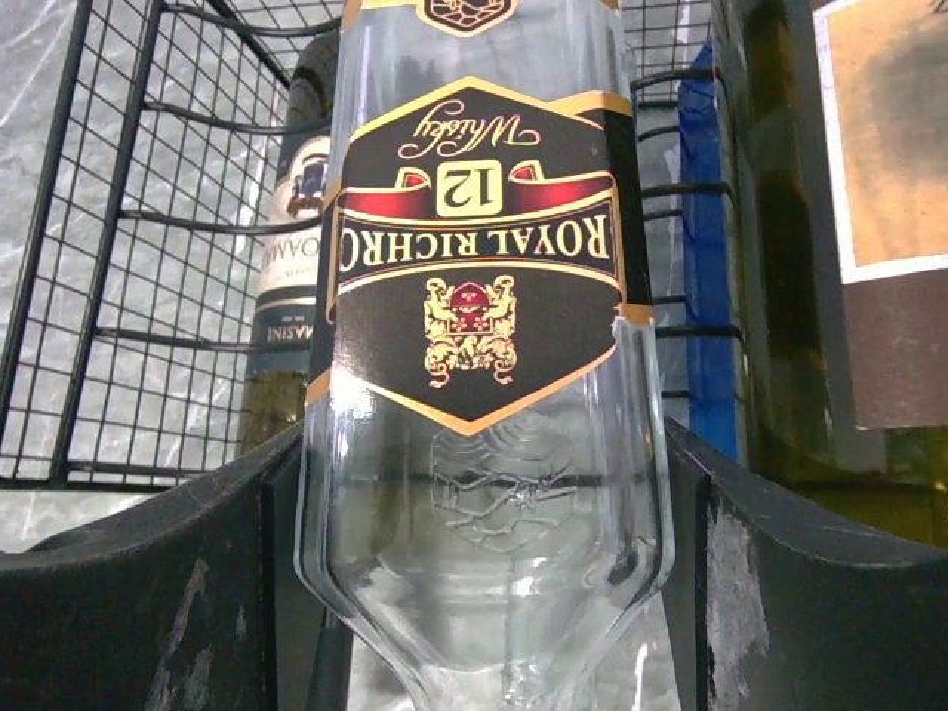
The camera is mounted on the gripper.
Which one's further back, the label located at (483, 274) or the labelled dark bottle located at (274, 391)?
the labelled dark bottle
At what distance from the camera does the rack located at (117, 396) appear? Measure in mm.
approx. 335 mm
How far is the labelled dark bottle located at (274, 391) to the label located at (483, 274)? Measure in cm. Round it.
approx. 15 cm
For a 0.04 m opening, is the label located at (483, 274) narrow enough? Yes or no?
no
